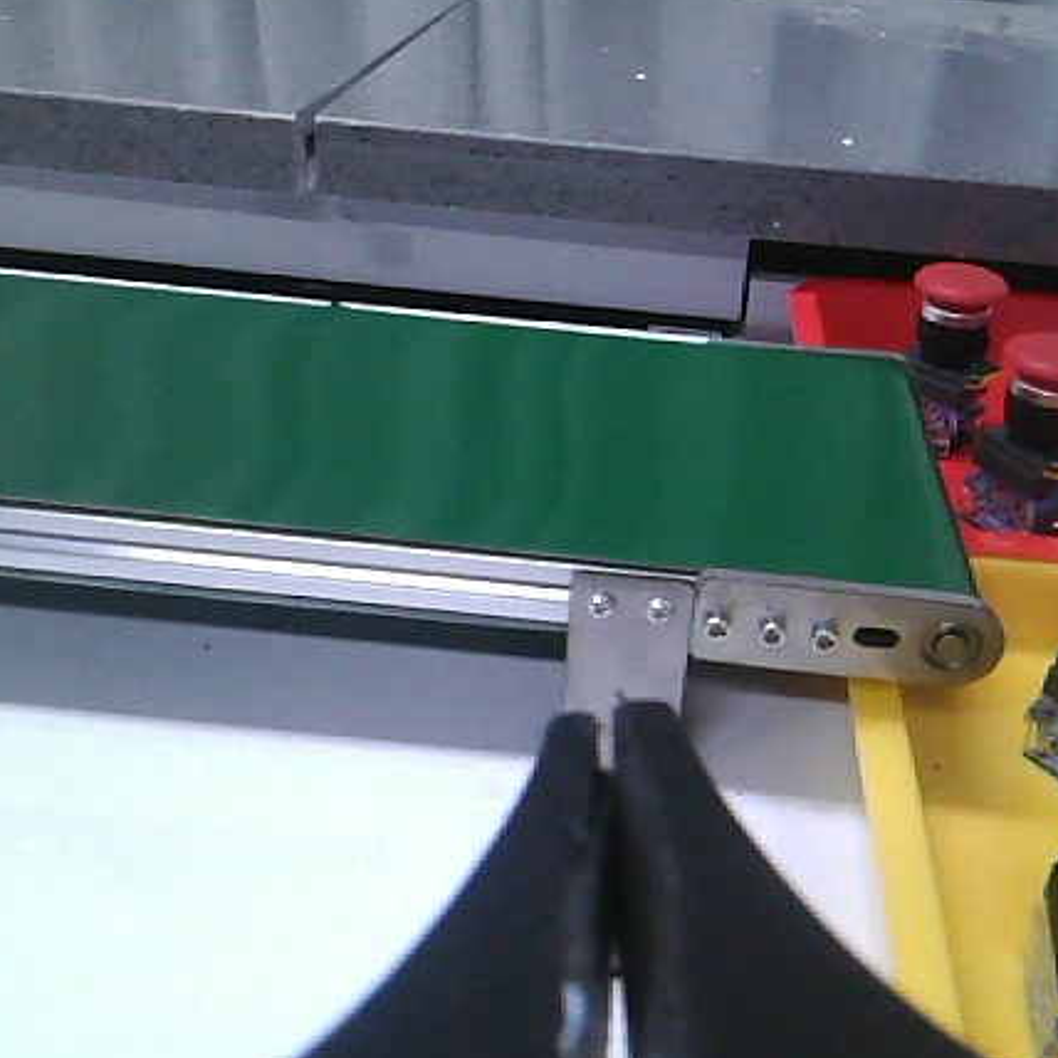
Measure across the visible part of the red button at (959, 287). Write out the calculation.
Actual span ≈ 3.6 cm
Edges: (918, 287), (1007, 287)
Span in the image = 1007 - 918 = 89 px
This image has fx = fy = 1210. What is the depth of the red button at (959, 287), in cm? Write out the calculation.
Depth = focal length × actual span / span in the image = 1210 × 3.6 / 89 = 48.9 cm
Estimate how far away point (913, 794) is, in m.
0.313
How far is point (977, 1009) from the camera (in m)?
0.297
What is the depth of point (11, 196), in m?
0.642
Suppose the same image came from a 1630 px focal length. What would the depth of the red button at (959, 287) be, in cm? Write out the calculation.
Depth = focal length × actual span / span in the image = 1630 × 3.6 / 89 = 65.9 cm
